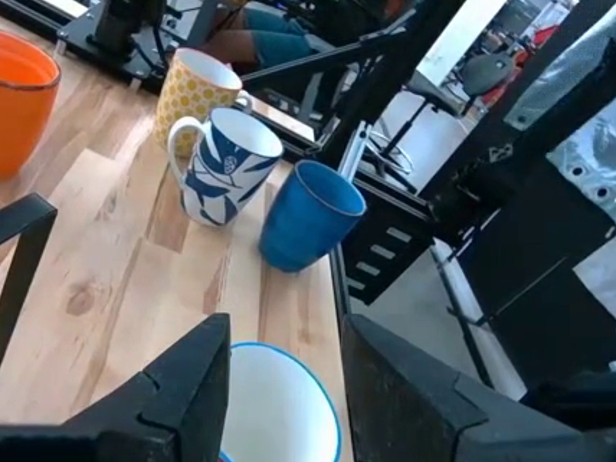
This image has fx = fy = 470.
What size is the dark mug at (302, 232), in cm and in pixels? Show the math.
True size ≈ 12.2 cm
Opposite edges: (280, 268), (338, 174)
Apparent size = √((338 − 280)² + (268 − 174)²) = 110 px
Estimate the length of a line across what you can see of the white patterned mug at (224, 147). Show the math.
True size ≈ 11.1 cm
Opposite edges: (182, 196), (251, 116)
Apparent size = √((251 − 182)² + (196 − 116)²) = 106 px
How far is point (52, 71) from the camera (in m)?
0.386
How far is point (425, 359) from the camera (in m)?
0.080
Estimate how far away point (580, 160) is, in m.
2.233
